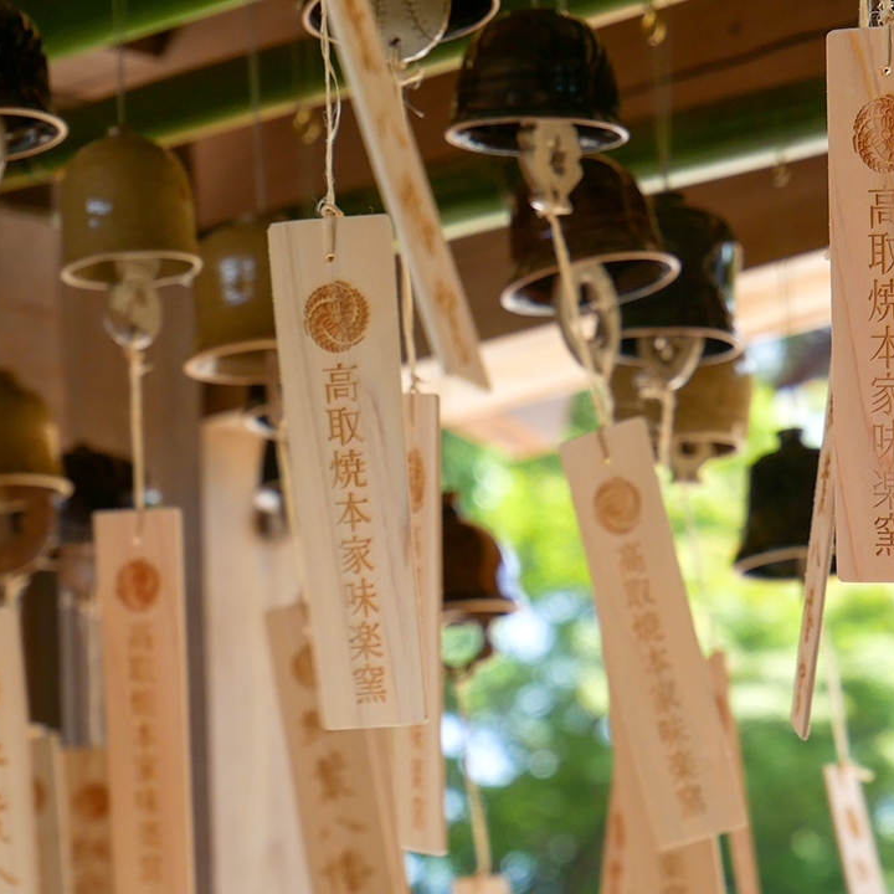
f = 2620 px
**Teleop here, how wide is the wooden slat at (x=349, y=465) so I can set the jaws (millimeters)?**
Around 38 millimeters

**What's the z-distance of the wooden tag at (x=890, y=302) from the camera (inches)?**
Around 32.1 inches

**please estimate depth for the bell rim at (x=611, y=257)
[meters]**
Around 1.049 meters

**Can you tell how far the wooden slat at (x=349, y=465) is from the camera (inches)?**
Around 33.3 inches

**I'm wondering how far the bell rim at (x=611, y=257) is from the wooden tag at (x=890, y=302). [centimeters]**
Around 25.1 centimeters

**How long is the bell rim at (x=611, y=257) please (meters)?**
Around 0.076 meters

